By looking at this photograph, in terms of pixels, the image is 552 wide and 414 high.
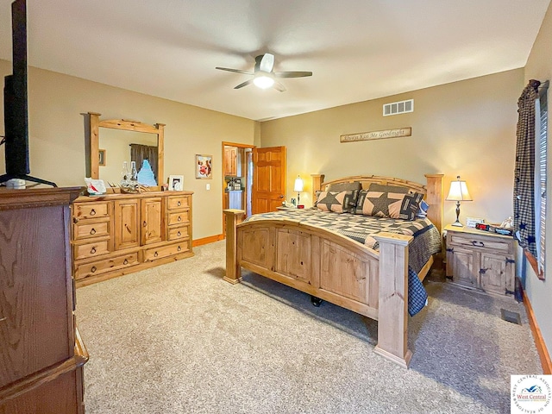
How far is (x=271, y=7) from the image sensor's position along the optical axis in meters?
2.05

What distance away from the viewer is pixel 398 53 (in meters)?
2.76

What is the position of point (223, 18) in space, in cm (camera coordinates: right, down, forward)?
(-43, -156, 219)

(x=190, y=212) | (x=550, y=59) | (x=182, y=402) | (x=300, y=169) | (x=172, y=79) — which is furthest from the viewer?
(x=300, y=169)

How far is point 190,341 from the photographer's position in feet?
7.00

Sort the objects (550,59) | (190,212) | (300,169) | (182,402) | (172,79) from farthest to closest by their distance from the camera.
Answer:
(300,169) > (190,212) > (172,79) > (550,59) > (182,402)

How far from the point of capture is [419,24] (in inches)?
88.9

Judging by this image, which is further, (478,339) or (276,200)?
(276,200)

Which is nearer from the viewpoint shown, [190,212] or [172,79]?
[172,79]

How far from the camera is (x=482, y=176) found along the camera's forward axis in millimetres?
3410

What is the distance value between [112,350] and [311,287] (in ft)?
5.67

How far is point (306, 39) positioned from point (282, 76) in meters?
0.48

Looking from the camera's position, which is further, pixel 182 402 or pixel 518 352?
pixel 518 352

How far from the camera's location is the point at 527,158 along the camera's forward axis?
2.21 metres

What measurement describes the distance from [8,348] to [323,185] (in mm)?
4647

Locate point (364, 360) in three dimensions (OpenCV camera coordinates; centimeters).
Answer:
(64, 111, 191)

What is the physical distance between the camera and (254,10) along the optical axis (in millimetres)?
2090

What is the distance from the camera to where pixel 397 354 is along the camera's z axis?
191cm

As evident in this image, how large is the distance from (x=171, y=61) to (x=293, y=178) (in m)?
3.20

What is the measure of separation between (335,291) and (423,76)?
2957 mm

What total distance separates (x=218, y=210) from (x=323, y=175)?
7.41ft

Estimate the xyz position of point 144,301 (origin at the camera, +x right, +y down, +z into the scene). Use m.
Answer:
(-1.41, 1.01, 2.83)

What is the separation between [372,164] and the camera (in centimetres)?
441
